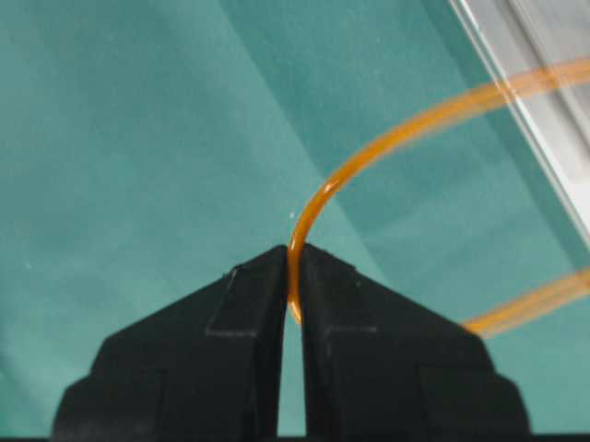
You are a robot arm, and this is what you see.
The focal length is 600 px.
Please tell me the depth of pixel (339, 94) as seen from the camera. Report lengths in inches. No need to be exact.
approximately 11 in
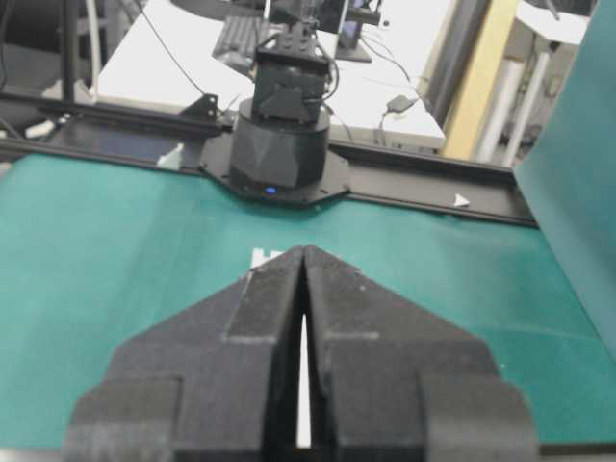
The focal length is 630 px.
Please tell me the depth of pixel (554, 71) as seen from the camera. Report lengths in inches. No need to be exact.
approximately 116 in
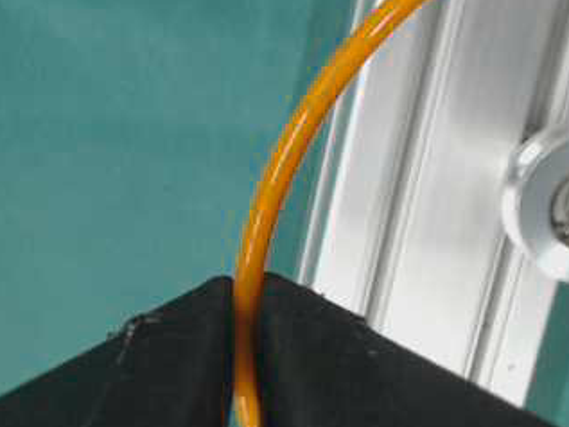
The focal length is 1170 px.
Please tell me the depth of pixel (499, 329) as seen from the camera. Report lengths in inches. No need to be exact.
approximately 11 in
